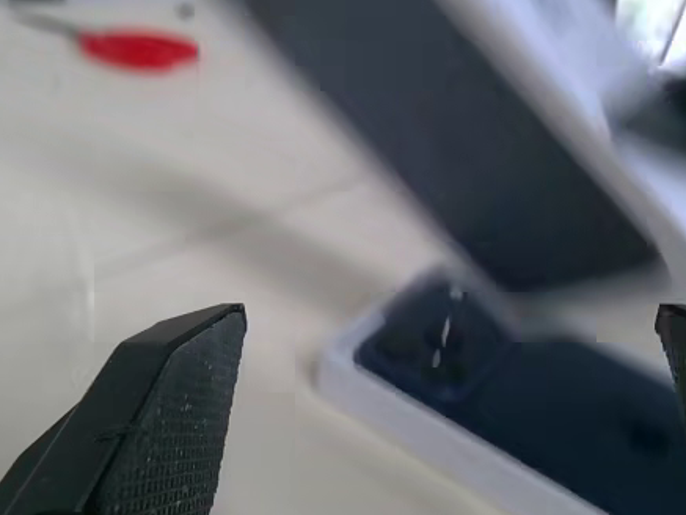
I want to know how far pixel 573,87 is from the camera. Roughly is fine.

12cm.

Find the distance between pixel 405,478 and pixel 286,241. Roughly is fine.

15cm.

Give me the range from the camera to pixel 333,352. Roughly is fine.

22cm.

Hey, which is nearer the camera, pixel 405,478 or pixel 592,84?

Pixel 592,84.

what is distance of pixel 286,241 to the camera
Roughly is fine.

31cm.

